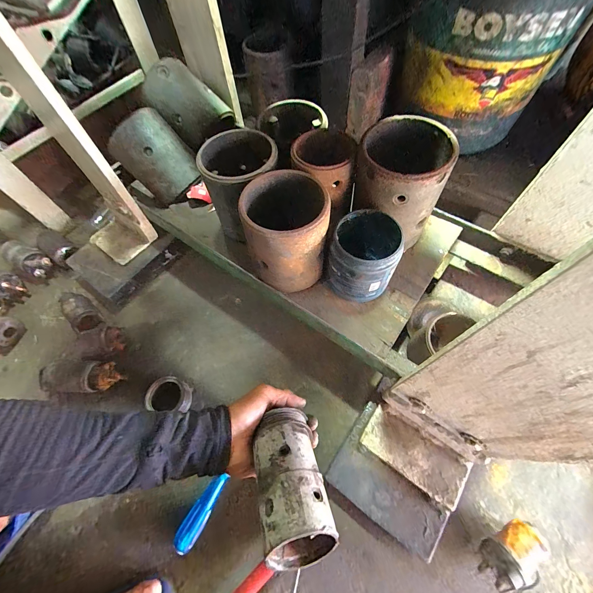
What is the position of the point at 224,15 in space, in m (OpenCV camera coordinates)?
(-0.115, -0.453, 0.456)

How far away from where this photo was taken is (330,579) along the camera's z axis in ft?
1.234

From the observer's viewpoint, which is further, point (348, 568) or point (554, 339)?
point (348, 568)

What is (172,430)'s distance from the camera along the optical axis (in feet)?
0.984

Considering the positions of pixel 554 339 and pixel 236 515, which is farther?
pixel 236 515

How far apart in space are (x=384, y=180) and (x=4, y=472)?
0.453 metres

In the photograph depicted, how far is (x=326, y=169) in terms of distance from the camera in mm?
362

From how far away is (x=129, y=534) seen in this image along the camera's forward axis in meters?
0.414

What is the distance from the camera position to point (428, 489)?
36.8cm

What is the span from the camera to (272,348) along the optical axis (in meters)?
0.523

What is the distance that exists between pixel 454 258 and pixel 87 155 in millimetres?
646

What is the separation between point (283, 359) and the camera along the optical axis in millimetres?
515

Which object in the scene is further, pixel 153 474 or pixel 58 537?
pixel 58 537

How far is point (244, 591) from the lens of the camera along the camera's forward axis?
0.360 metres

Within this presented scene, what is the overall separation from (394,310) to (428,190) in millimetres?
165

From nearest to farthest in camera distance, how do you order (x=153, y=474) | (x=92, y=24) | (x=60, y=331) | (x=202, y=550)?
(x=153, y=474)
(x=202, y=550)
(x=60, y=331)
(x=92, y=24)

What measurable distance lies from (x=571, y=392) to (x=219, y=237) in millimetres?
460

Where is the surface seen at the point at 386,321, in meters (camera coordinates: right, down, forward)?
(0.128, 0.035, 0.403)

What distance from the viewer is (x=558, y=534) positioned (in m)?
0.386

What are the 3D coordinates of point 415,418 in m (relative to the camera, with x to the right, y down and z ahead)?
(0.161, 0.164, 0.384)

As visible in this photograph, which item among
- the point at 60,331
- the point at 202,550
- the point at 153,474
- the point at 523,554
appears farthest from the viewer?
the point at 60,331

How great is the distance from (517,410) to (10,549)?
0.654 meters

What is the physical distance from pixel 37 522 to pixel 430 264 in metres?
0.696
